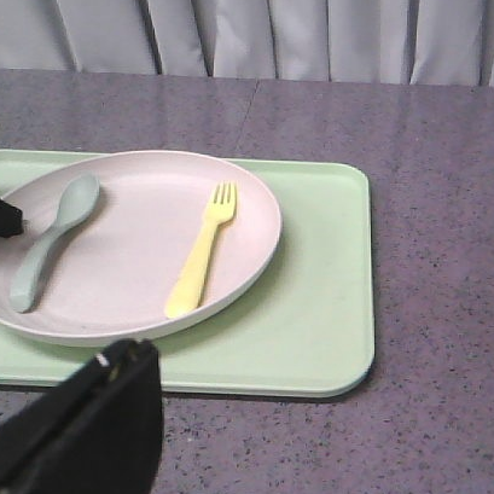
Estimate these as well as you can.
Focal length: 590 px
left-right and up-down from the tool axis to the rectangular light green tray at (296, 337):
left 2.6 centimetres, down 14.3 centimetres
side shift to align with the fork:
left 10.6 centimetres
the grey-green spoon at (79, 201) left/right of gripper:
left
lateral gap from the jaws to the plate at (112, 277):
left 16.3 centimetres
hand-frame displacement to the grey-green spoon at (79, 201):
left 21.3 centimetres, down 9.3 centimetres, forward 36.9 centimetres
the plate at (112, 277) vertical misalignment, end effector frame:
down 12.5 centimetres
